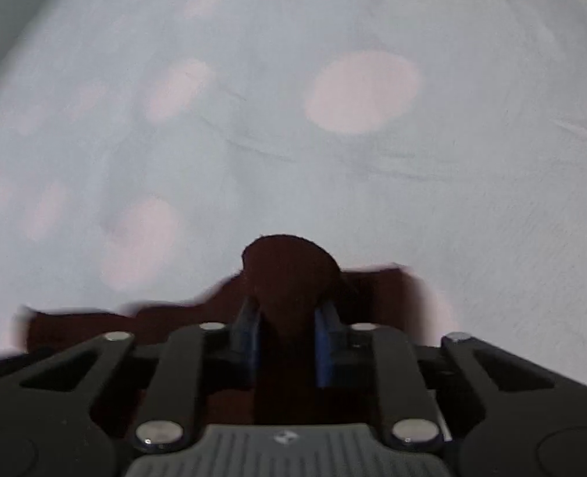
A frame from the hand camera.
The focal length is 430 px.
How far into the scene is the point at (44, 162), counting from the camera, in centimeters?
Answer:
around 46cm
What is the Euclidean distance between the point at (178, 138) and the dotted sheet at (354, 89), in centimeters?
Answer:
around 15cm
How far is the dotted sheet at (354, 89) from me, looking through this camera, in centimeters?
Answer:
around 25cm
What depth would a depth sensor at the camera report for the point at (318, 86), in centimeters?
Answer:
around 27cm
Say whether the point at (512, 261) sits closer to the lens than the point at (284, 20) does.
Answer:
yes
Find the depth of the point at (178, 138). Answer in centimeters.
Answer:
around 32cm
What is the distance between the camera and the point at (380, 56), in centimeters?
Answer:
around 25cm
Find the distance between the point at (202, 258) and the camera. Answer in centimeters.
Answer:
around 25cm
